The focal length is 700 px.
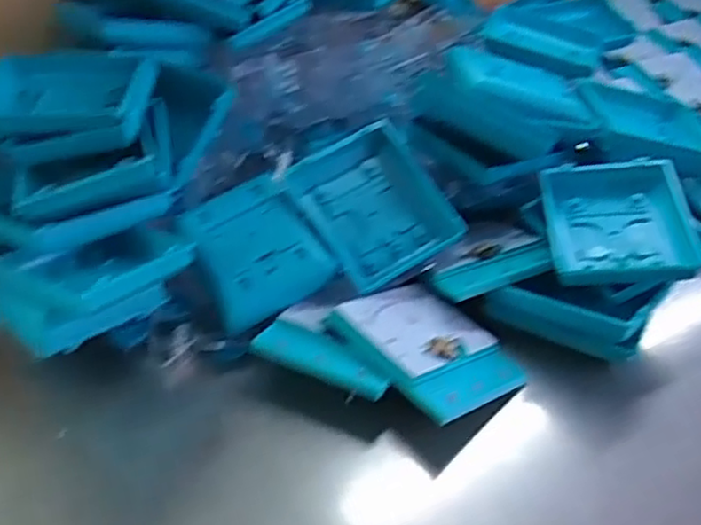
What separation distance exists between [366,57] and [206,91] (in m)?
0.227

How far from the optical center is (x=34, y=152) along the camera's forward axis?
489 mm

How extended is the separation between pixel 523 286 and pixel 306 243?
16.3cm

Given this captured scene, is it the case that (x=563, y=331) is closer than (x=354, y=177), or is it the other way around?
(x=563, y=331)

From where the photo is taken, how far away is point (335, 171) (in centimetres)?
54.9

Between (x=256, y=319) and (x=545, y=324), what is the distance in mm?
209

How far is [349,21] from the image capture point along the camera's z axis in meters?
0.781

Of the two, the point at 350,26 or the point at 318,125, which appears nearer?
the point at 318,125

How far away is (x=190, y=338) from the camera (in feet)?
1.642

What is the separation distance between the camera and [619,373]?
0.502 m

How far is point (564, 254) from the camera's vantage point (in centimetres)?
51.4

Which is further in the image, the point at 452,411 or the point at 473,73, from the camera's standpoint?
the point at 473,73

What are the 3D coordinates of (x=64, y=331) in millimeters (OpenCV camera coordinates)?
(-188, 45, 456)

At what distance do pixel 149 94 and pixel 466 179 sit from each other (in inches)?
10.29

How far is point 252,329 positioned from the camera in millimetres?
491

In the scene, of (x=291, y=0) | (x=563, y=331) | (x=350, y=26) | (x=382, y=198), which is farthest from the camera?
(x=350, y=26)

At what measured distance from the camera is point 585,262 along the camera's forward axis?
20.19 inches

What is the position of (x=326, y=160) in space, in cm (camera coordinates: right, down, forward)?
(-1.8, -7.9, 54.6)

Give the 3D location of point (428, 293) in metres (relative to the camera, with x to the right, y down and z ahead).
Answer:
(0.059, 0.024, 0.529)

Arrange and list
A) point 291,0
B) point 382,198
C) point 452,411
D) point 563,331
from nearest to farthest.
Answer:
point 452,411 < point 563,331 < point 382,198 < point 291,0

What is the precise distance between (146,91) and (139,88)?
0.041 feet

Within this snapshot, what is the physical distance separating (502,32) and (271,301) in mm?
419

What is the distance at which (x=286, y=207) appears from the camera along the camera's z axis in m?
0.532
